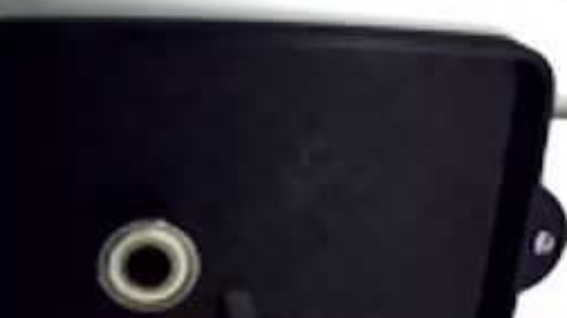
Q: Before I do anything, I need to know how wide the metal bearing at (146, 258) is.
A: About 3.3 centimeters.
